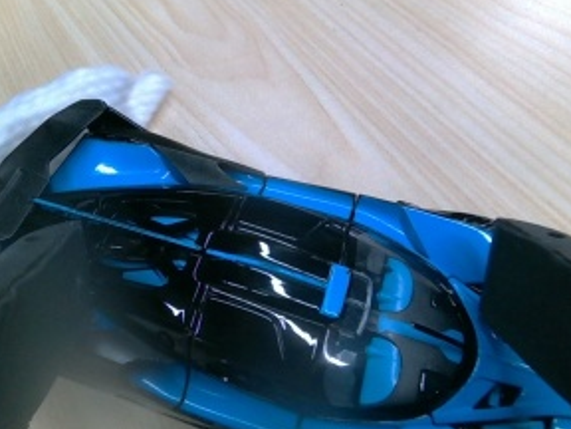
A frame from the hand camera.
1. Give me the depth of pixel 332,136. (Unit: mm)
155 mm
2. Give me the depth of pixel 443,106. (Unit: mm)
163 mm
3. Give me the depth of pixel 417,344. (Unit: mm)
95 mm
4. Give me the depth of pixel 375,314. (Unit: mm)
96 mm
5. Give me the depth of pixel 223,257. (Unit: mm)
91 mm
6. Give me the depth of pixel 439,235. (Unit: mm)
107 mm
